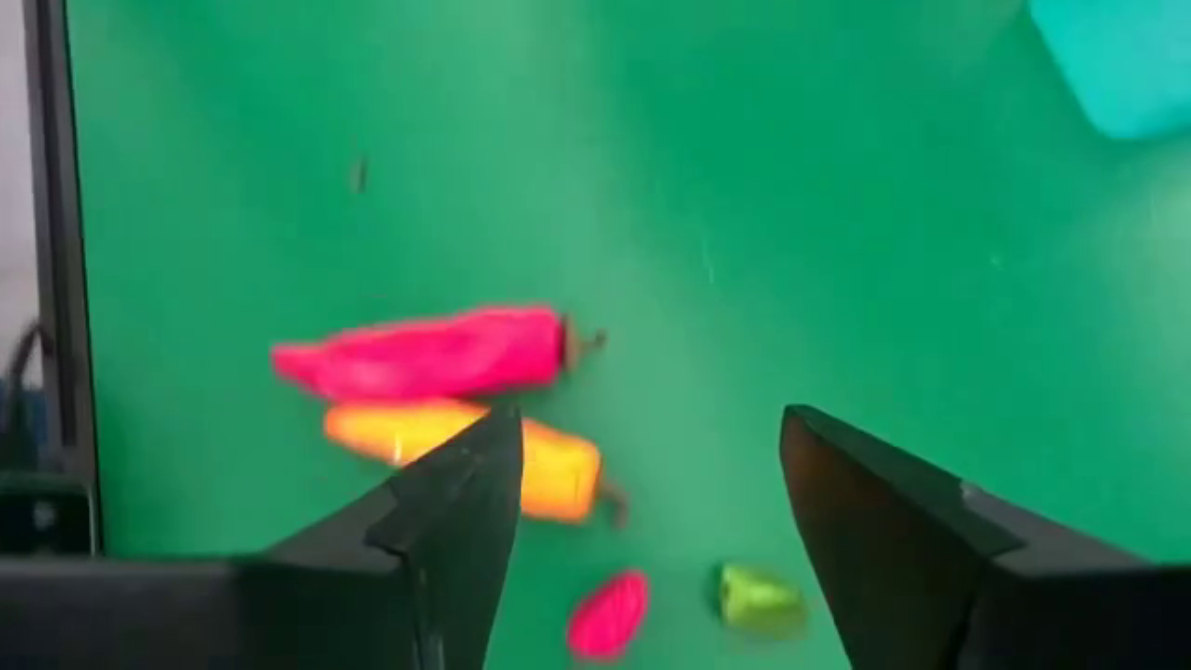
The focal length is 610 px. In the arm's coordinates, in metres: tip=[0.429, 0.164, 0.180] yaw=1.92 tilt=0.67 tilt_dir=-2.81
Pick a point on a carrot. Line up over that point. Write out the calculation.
Carrot: at (559, 473)
Going straight down, the gripper lands at: (611, 492)
Offset right in the image ≈ -0.023 m
Offset up in the image ≈ 0.006 m
Image right, in the arm's axes = (cos(yaw), sin(yaw)) = (cos(1.92), sin(1.92)) = (-0.342, 0.940)
Image up, in the arm's axes = (-sin(yaw), cos(yaw)) = (-0.940, -0.342)
Move = offset right * image right + offset up * image up = -0.023 * (-0.342, 0.940) + 0.006 * (-0.940, -0.342) = (0.002, -0.024) m
Goal = tip + move = (0.429, 0.164) + (0.002, -0.024) = (0.431, 0.140) m
Distance to move = sqrt(0.002^2 + (-0.024)^2) = 0.024 m
Lined up before moving (within 0.02 m)? 0.024 >= 0.02, so no
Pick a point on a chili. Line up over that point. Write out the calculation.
Chili: at (428, 354)
Going straight down, the gripper lands at: (611, 492)
Offset right in the image ≈ -0.081 m
Offset up in the image ≈ 0.057 m
Image right, in the arm's axes = (cos(yaw), sin(yaw)) = (cos(1.92), sin(1.92)) = (-0.342, 0.940)
Image up, in the arm's axes = (-sin(yaw), cos(yaw)) = (-0.940, -0.342)
Move = offset right * image right + offset up * image up = -0.081 * (-0.342, 0.940) + 0.057 * (-0.940, -0.342) = (-0.026, -0.096) m
Goal = tip + move = (0.429, 0.164) + (-0.026, -0.096) = (0.403, 0.068) m
Distance to move = sqrt((-0.026)^2 + (-0.096)^2) = 0.099 m
Lined up before moving (within 0.02 m)? 0.099 >= 0.02, so no
